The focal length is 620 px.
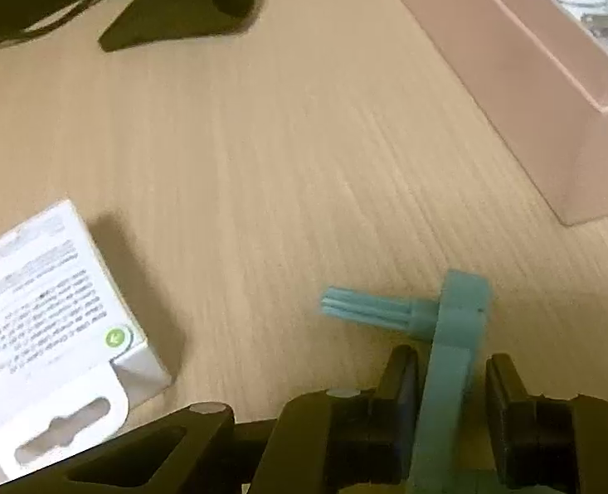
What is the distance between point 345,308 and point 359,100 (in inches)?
4.43

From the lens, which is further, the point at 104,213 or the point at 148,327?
the point at 104,213

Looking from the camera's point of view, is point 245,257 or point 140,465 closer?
point 140,465

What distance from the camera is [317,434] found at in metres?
0.09

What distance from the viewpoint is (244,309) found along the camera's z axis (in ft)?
0.65

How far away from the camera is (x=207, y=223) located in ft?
0.73

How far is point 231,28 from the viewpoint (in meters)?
0.30

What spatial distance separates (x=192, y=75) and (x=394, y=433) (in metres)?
0.23

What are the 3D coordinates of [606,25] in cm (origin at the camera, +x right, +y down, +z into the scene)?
(14.2, -10.8, 25.9)

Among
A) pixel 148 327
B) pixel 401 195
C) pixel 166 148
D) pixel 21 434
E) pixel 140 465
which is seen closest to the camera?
pixel 140 465

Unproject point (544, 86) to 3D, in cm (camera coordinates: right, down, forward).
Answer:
(7.8, -5.3, 18.9)

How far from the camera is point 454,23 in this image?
248 mm

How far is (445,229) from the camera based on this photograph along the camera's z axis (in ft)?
0.69

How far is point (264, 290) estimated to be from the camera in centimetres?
20.1

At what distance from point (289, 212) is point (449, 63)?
107 millimetres

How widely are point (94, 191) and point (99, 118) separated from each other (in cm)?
4.8

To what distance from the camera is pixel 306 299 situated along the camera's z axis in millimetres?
197

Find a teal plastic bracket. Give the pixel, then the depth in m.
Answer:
(445,403), 0.127 m
